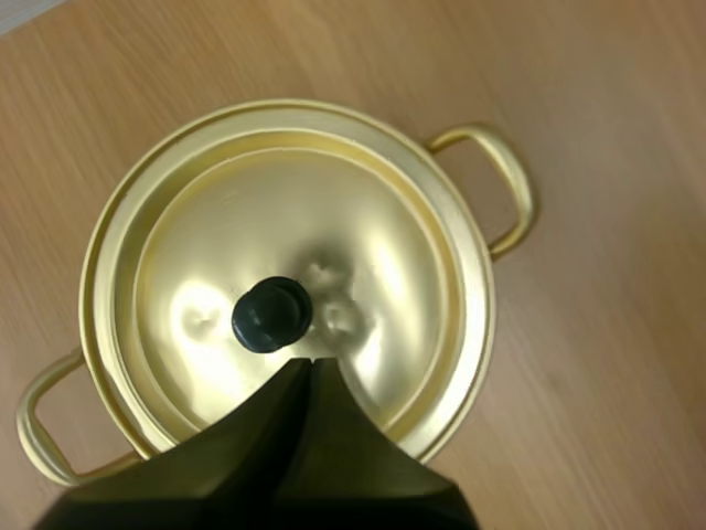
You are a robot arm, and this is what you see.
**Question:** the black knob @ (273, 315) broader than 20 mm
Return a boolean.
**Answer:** True

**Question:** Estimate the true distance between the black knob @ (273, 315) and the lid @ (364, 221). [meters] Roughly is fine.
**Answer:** It's about 0.06 m.

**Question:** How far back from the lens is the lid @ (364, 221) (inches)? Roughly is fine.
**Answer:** Approximately 7 in.

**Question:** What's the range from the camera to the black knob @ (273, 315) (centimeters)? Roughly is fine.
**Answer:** Close to 15 cm.

